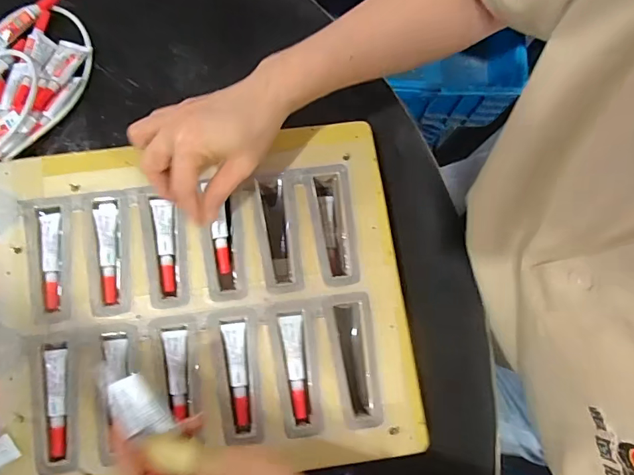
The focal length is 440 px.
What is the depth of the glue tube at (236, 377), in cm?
37.1
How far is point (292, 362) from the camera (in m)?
0.369
